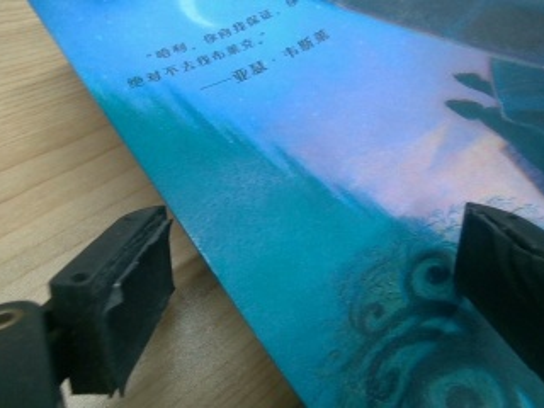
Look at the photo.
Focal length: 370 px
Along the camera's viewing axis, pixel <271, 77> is 12cm out.
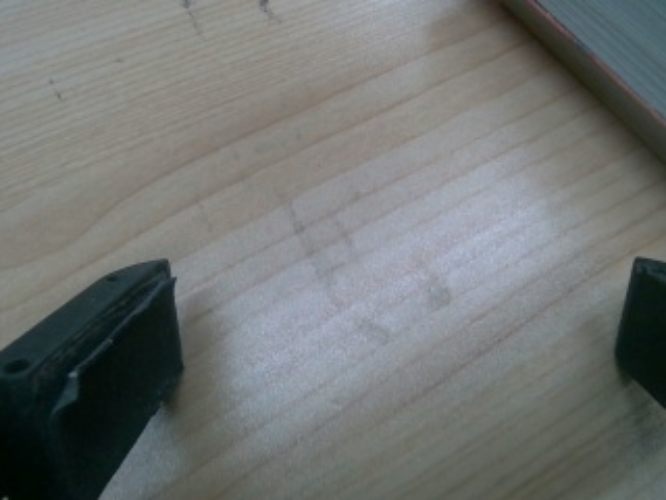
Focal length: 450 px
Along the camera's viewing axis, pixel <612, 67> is 10cm out.
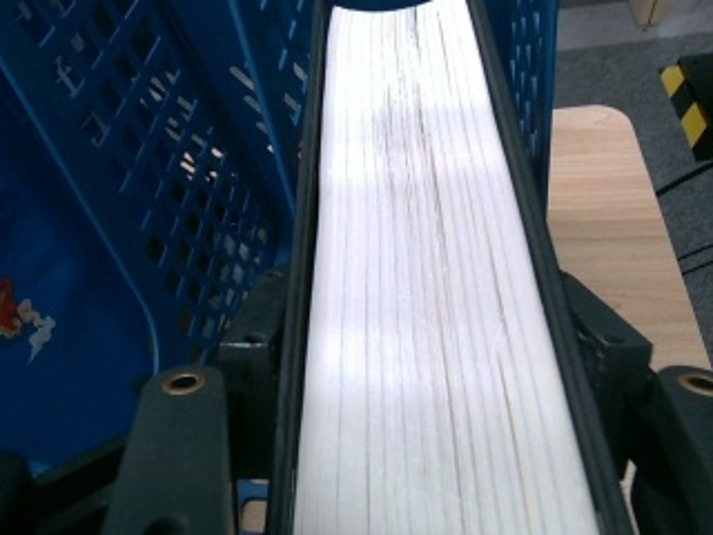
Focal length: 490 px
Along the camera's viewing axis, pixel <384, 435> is 7cm out.
